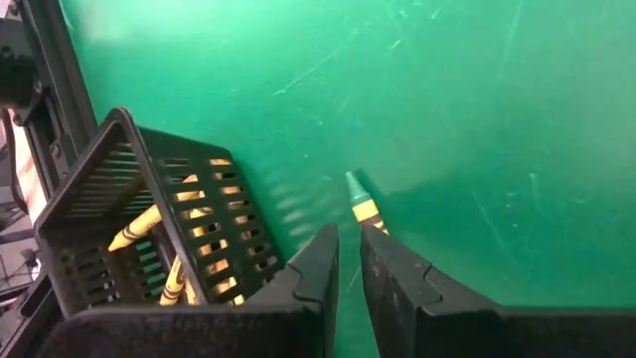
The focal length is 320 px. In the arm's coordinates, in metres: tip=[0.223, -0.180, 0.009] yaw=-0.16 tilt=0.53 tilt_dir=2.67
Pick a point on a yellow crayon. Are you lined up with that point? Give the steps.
Yellow crayon: pixel (363, 207)
Spot straight below the gripper: (370, 223)
Error right in the picture ≈ -0.001 m
Error up in the picture ≈ 0.008 m
Picture right, in the arm's axes = (cos(yaw), sin(yaw)) = (cos(-0.16), sin(-0.16)) = (0.987, -0.159)
Picture up, in the arm's axes = (-sin(yaw), cos(yaw)) = (0.159, 0.987)
Move = error right · picture right + error up · picture up = -0.001 · (0.987, -0.159) + 0.008 · (0.159, 0.987) = (0.000, 0.008) m
Target = tip + move = (0.223, -0.180) + (0.000, 0.008) = (0.223, -0.172) m
Distance to move = √(0.000² + 0.008²) = 0.008 m
Lined up (within 0.02 m)? 0.008 < 0.02, so yes
